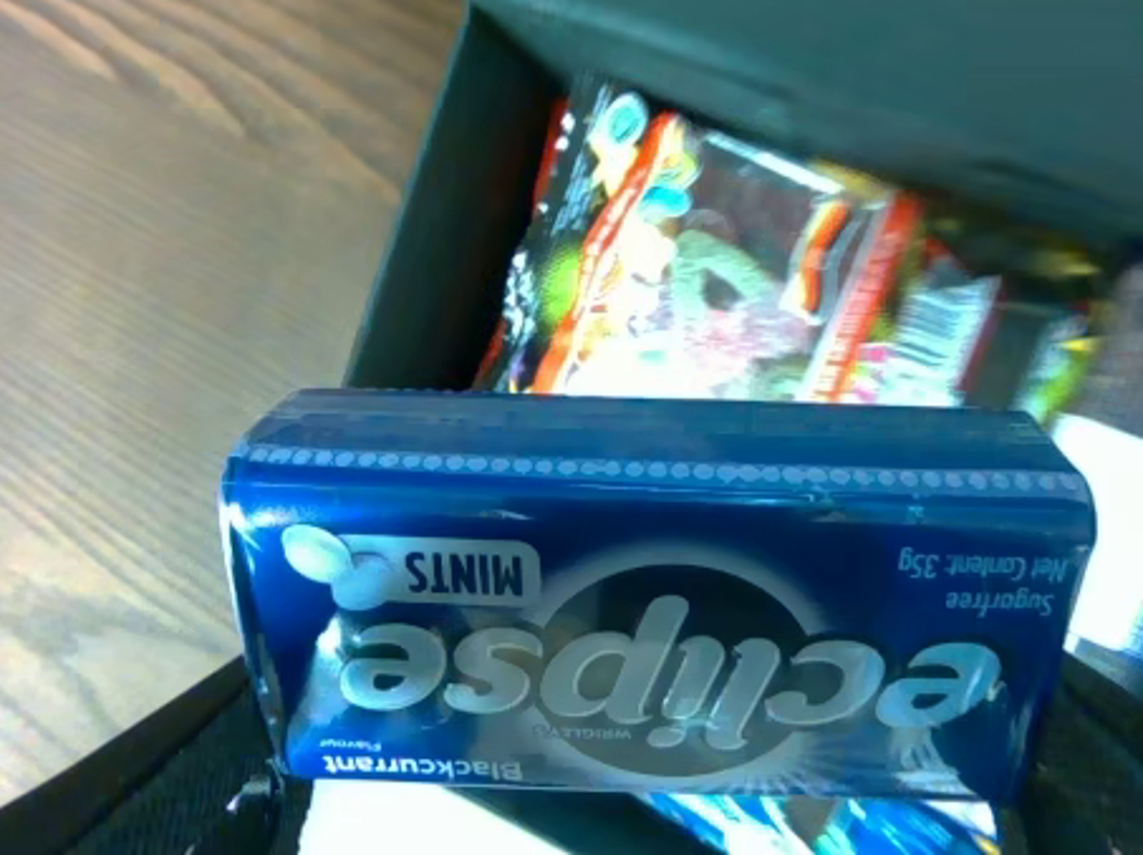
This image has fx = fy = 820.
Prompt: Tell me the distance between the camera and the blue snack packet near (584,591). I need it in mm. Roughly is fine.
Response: 73 millimeters

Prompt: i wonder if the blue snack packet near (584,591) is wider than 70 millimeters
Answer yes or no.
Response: No

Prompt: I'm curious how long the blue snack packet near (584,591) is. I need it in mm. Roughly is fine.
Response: 75 millimeters

